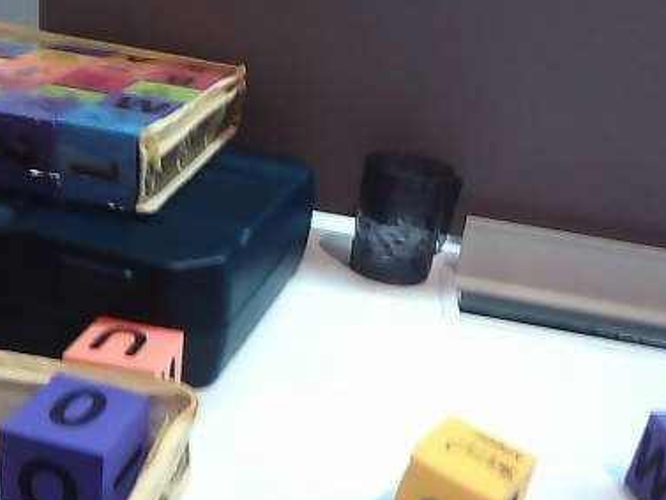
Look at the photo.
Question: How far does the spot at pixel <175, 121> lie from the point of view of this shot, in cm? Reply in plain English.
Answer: The distance between the lens and the spot at pixel <175, 121> is 53.6 centimeters.

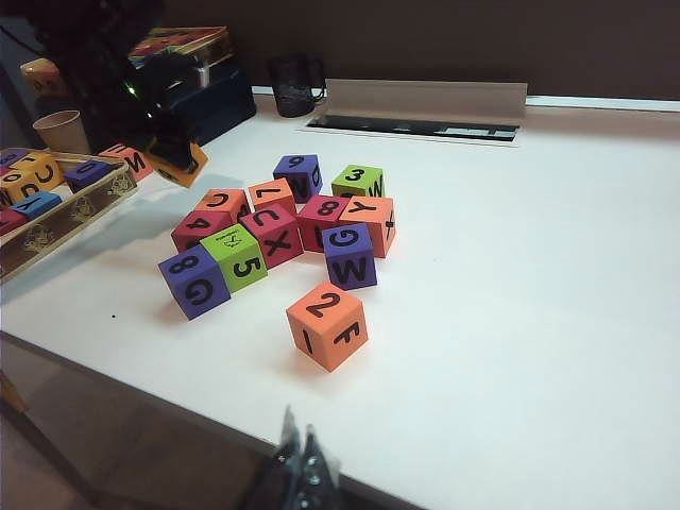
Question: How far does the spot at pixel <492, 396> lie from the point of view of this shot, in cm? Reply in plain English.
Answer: The distance between the lens and the spot at pixel <492, 396> is 39.6 centimeters.

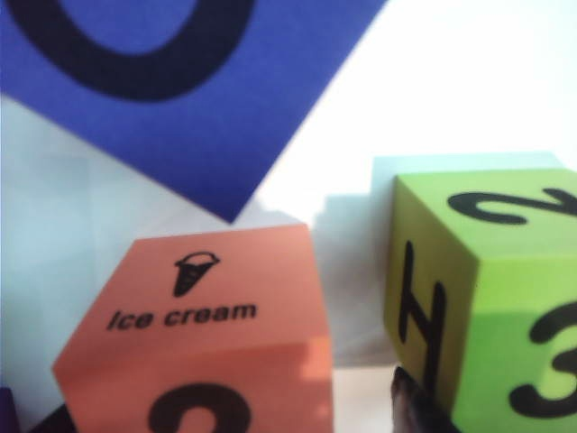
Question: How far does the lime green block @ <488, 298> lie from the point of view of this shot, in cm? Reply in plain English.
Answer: The distance between the lens and the lime green block @ <488, 298> is 7.2 centimeters.

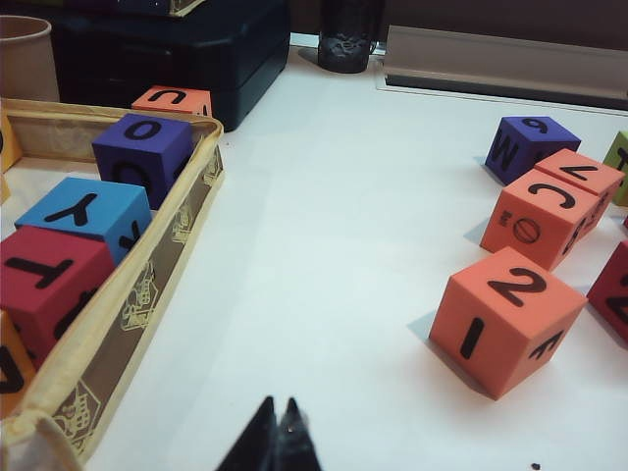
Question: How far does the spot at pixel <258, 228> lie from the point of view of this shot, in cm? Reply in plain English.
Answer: The distance between the lens and the spot at pixel <258, 228> is 33.4 centimeters.

